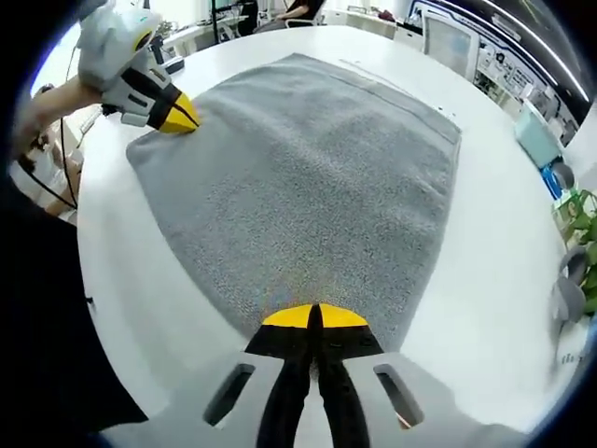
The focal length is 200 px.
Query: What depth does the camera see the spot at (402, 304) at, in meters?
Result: 0.119 meters
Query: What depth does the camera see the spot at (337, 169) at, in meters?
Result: 0.162 meters
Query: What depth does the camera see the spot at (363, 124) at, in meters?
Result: 0.197 meters
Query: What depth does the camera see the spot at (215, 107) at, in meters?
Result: 0.205 meters
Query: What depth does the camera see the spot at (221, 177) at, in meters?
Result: 0.155 meters
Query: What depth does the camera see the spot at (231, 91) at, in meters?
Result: 0.224 meters
